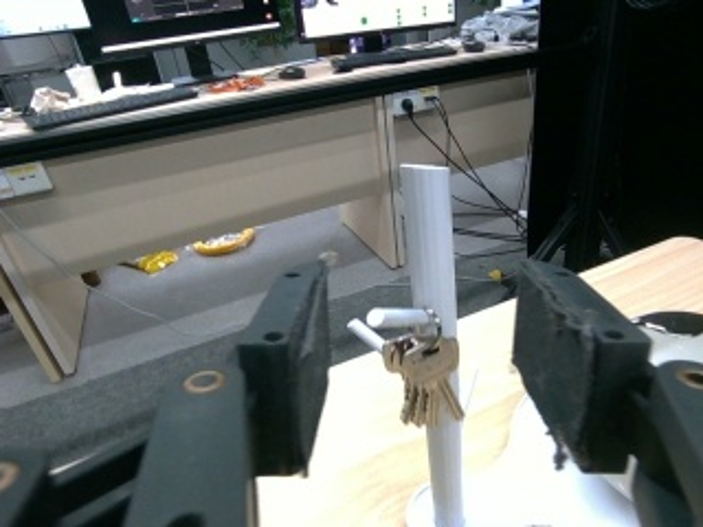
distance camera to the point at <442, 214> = 7.5 in
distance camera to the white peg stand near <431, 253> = 7.9 in
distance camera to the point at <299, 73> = 57.6 in
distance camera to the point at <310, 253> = 86.0 in
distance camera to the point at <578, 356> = 2.9 in
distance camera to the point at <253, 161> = 61.7 in
